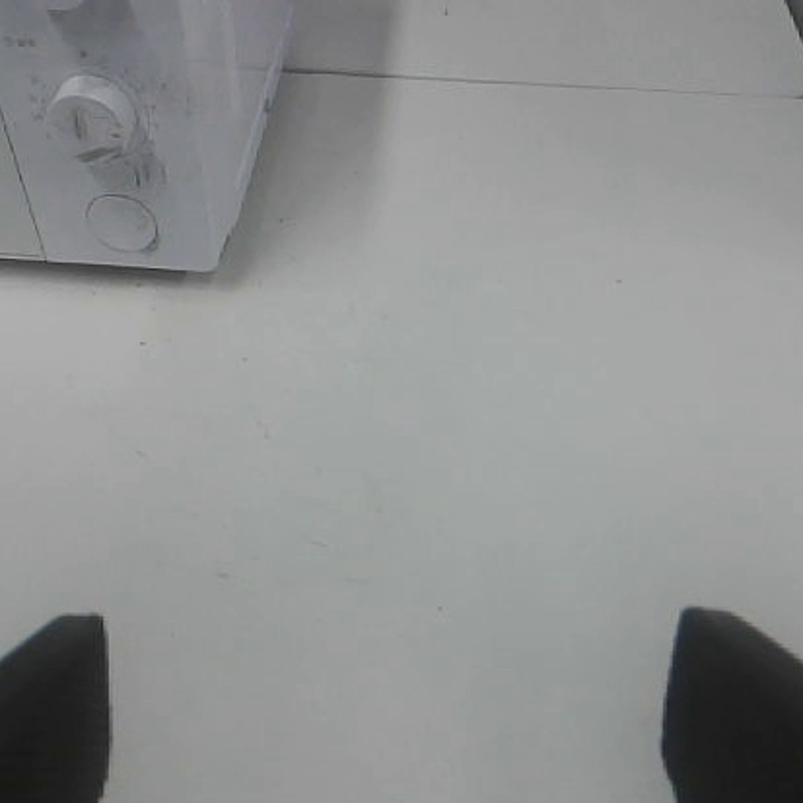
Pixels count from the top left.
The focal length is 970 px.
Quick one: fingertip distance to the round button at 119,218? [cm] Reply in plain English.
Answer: 43.1 cm away.
